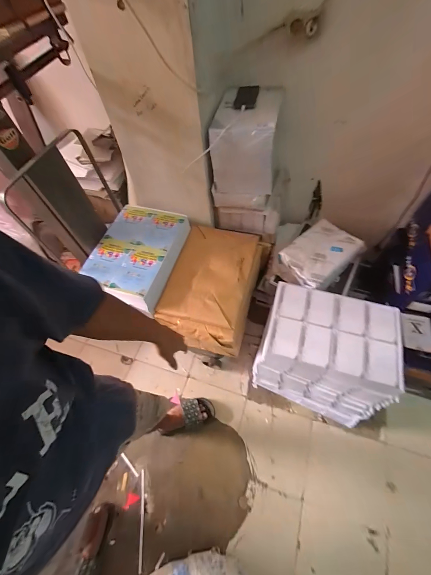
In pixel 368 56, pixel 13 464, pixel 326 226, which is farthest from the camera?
pixel 326 226

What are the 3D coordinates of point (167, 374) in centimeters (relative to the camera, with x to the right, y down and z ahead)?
(-24.2, 43.9, 129.5)

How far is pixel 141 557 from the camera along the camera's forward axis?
939mm

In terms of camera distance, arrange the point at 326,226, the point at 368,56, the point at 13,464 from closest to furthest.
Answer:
the point at 13,464 < the point at 368,56 < the point at 326,226

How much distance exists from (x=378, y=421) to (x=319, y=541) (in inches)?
19.88

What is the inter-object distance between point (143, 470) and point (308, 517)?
67.4 cm

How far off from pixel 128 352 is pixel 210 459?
2.117 ft

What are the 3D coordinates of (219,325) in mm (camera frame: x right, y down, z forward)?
(14, 137, 930)

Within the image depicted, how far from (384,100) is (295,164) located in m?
0.370

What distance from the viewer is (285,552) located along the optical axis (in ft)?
3.036

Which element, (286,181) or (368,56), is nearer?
(368,56)

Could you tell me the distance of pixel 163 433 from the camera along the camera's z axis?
1136 mm

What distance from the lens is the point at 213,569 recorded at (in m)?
0.852

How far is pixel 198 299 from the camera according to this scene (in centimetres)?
98.1

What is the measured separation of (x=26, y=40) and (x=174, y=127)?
0.730 metres

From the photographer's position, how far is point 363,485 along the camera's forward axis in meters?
1.003

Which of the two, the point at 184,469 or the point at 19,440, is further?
the point at 184,469

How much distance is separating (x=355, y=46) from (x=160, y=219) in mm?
920

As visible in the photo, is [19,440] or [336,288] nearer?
[19,440]

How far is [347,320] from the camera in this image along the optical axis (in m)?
0.952

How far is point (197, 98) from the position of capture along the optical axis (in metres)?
0.762

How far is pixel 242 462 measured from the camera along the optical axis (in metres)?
1.075

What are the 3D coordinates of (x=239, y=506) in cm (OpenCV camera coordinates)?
(9.1, 84.3, 98.8)
